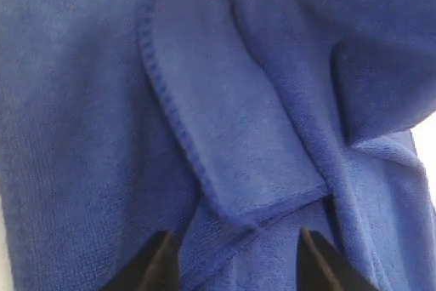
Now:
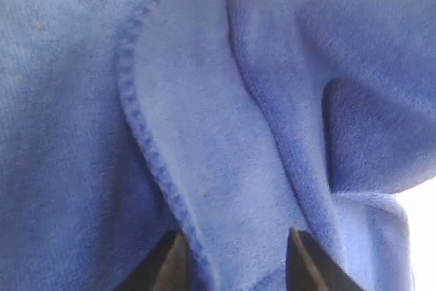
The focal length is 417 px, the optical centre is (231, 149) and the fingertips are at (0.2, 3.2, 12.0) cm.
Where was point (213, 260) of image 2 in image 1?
[226, 186]
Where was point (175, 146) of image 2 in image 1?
[189, 102]
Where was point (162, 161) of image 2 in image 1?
[179, 115]
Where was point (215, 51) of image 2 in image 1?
[219, 23]
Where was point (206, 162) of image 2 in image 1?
[217, 113]
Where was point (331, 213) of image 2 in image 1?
[336, 157]
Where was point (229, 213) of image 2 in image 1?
[239, 152]
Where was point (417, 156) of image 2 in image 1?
[421, 92]
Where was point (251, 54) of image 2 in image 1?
[251, 23]
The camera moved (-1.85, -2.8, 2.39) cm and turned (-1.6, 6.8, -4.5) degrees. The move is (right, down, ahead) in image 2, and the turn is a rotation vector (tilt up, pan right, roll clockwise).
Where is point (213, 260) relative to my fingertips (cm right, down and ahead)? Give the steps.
In image 1: (226, 186)
Lens distortion: small
Without the rotation = (226, 186) rotated by (1.6, -6.8, 4.5) degrees = (174, 172)
Disparity in y = 172 − 260 = -88 px
Pixels from centre = 172 − 149 = 23 px
Depth = (focal length × move down − pixels from centre × move ahead) / disparity = (417 × (-2.8) − 23 × 2.39) / (-88) = (-1167.6 − 54.97) / (-88) = -1222.57 / (-88) = 13.9 cm
Right of the camera = (x − centre x) × depth / focal length = (213 − 231) × 13.9 / 417 = -0.6 cm
Down from the camera = (y − centre y) × depth / focal length = (260 − 149) × 13.9 / 417 = 3.7 cm
From the fingertips = (right, down, depth) − fingertips = (-0.6, 3.7, 13.9) − (0.2, 3.2, 12.0) = (-0.8, 0.5, 1.9) cm
Between the fingers? no
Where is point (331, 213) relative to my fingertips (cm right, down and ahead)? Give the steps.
In image 1: (336, 157)
Lens distortion: small
Without the rotation = (336, 157) rotated by (1.6, -6.8, 4.5) degrees = (284, 151)
Disparity in y = 151 − 213 = -62 px
Pixels from centre = 151 − 149 = 2 px
Depth = (focal length × move down − pixels from centre × move ahead) / disparity = (417 × (-2.8) − 2 × 2.39) / (-62) = (-1167.6 − 4.78) / (-62) = -1172.38 / (-62) = 18.9 cm
Right of the camera = (x − centre x) × depth / focal length = (331 − 231) × 18.9 / 417 = 4.5 cm
Down from the camera = (y − centre y) × depth / focal length = (213 − 149) × 18.9 / 417 = 2.9 cm
From the fingertips = (right, down, depth) − fingertips = (4.5, 2.9, 18.9) − (0.2, 3.2, 12.0) = (4.3, -0.3, 6.9) cm
Between the fingers? no
